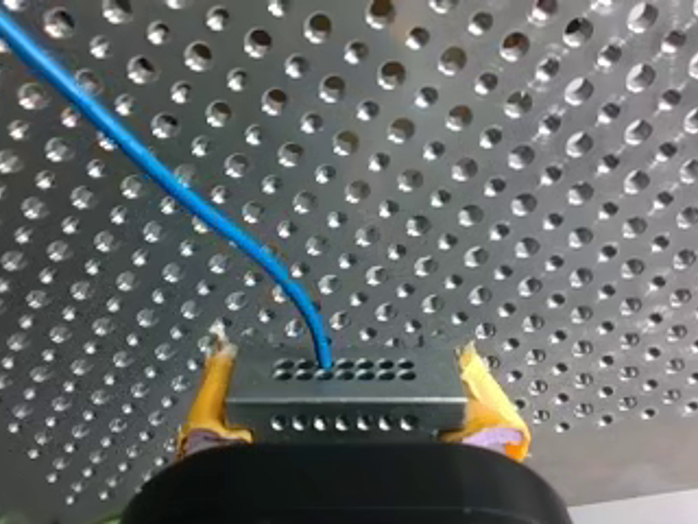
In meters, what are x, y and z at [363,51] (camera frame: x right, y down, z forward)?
(0.005, -0.070, 0.221)

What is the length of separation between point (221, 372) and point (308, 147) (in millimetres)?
130

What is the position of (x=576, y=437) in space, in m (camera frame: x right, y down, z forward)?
(0.114, 0.088, 0.331)

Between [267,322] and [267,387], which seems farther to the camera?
[267,322]

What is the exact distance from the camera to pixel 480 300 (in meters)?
0.281

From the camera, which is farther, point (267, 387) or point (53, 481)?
point (53, 481)

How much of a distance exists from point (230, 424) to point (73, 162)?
16.3 cm

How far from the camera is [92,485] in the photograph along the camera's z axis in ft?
1.140

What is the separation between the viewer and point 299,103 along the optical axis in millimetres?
228

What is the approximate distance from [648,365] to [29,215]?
0.273 meters

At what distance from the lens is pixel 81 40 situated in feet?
0.703

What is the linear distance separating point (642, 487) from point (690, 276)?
143 mm

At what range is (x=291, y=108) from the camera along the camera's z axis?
0.229 meters

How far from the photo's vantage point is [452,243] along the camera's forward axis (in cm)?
26.4

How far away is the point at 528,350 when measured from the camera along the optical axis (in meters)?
0.296

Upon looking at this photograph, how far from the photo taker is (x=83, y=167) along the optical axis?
0.240m

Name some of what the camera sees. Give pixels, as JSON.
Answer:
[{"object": "blue cable", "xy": [199, 208]}]

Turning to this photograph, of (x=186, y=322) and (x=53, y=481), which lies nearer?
(x=186, y=322)
